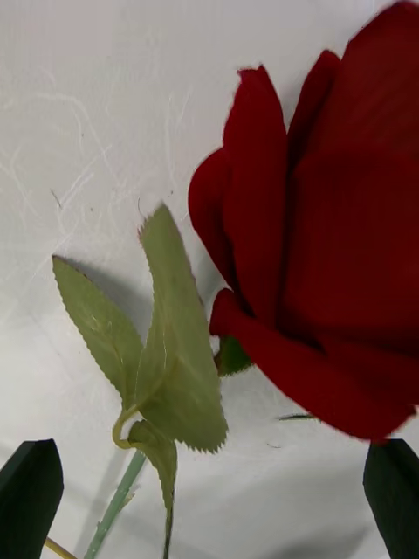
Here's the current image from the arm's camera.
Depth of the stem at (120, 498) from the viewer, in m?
0.175 meters from the camera.
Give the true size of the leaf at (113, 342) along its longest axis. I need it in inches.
2.1 inches end to end.
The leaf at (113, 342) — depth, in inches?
The depth is 5.0 inches.
